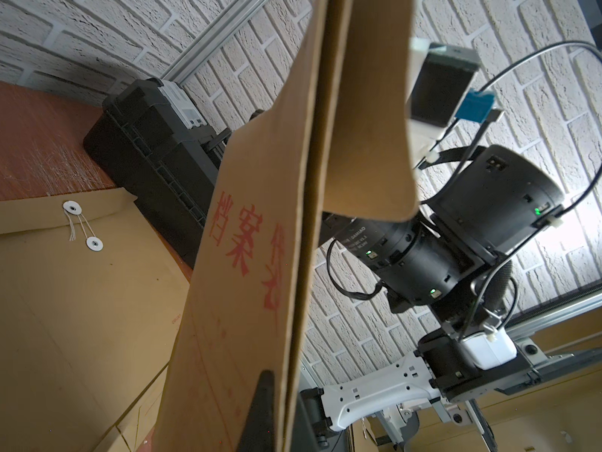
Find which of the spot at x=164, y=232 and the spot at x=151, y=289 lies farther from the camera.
the spot at x=164, y=232
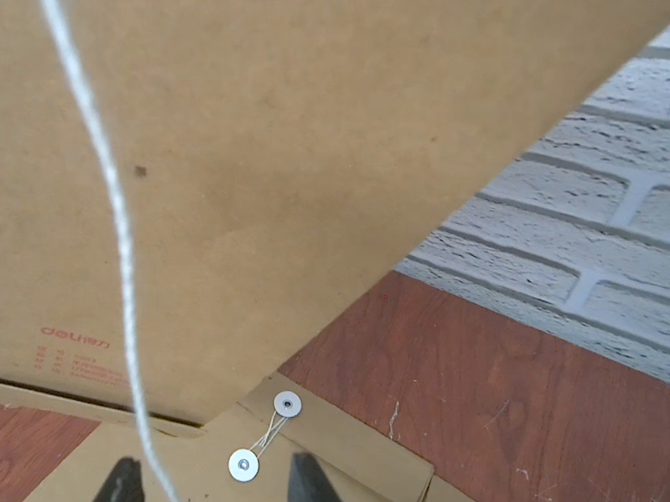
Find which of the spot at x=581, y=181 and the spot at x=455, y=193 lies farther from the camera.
the spot at x=581, y=181
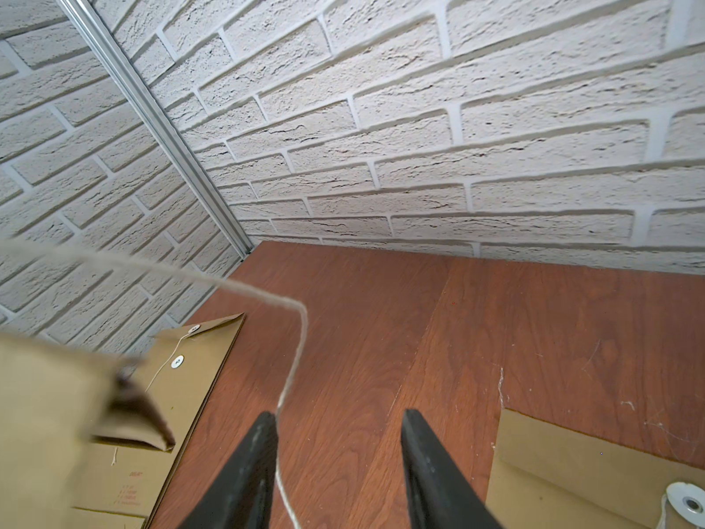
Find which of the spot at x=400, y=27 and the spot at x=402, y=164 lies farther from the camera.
the spot at x=402, y=164
